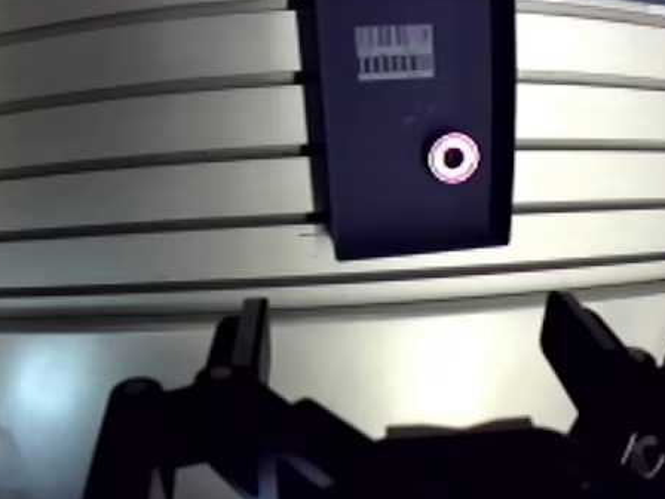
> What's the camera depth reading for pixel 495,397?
about 48.3cm
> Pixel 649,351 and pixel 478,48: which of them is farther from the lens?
pixel 649,351
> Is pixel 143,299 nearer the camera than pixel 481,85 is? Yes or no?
no
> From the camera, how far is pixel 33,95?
about 34.6cm
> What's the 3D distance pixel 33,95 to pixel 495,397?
about 44.7cm
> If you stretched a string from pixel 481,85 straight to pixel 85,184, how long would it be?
about 28.5cm
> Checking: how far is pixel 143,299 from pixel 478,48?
about 30.6cm
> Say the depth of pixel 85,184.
about 37.9cm
